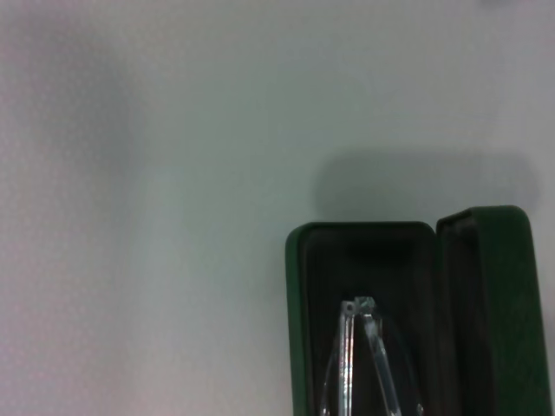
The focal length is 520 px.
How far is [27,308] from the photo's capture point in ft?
0.676

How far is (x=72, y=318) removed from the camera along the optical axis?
0.209 metres

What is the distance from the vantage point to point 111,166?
21.9cm

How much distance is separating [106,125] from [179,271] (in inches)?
2.69

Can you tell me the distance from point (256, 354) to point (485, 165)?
0.134 m

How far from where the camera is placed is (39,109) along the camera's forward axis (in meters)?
0.216

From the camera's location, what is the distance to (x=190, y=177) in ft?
0.737

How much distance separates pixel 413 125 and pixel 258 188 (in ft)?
0.255

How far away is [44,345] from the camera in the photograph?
0.675 feet

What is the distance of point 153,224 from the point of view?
0.721 feet

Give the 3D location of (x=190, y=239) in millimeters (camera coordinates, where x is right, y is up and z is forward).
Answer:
(-39, -13, 222)

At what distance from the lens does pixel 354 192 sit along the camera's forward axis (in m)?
0.236

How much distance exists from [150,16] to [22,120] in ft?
0.226

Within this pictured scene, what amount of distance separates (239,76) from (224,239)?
7.3cm

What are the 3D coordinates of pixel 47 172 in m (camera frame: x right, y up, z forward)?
(-0.095, 0.015, 0.214)

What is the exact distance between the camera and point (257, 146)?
23.1cm

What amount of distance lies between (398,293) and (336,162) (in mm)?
63

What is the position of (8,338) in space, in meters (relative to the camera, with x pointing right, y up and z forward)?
(-0.106, -0.050, 0.203)
